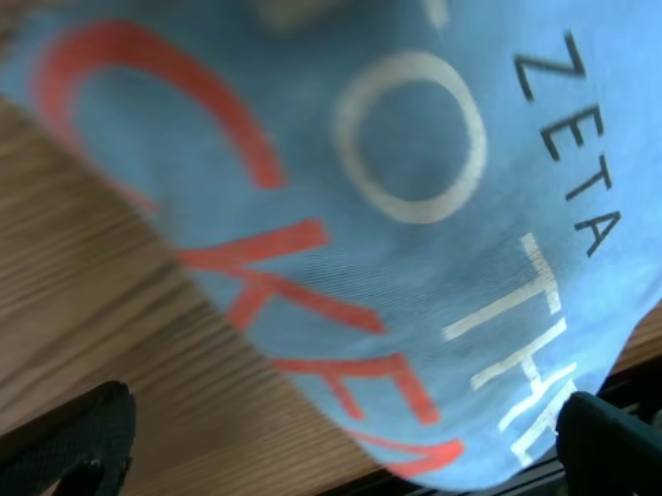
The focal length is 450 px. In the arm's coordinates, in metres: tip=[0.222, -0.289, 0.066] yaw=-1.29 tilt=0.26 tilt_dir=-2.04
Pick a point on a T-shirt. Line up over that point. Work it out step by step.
T-shirt: pixel (435, 177)
Going straight down, the gripper lands at: (323, 306)
Gap right in the picture: about 0.028 m
Gap up in the picture: about 0.035 m
Picture right, in the arm's axes = (cos(yaw), sin(yaw)) = (cos(-1.29), sin(-1.29)) = (0.277, -0.961)
Picture up, in the arm's axes = (-sin(yaw), cos(yaw)) = (0.961, 0.277)
Move = gap right * picture right + gap up * picture up = 0.028 * (0.277, -0.961) + 0.035 * (0.961, 0.277) = (0.041, -0.017) m
New position = tip + move = (0.222, -0.289) + (0.041, -0.017) = (0.263, -0.306) m
Length of the move = sqrt(0.041^2 + (-0.017)^2) = 0.044 m
Lined up already (within 0.02 m)? 0.044 >= 0.02, so no
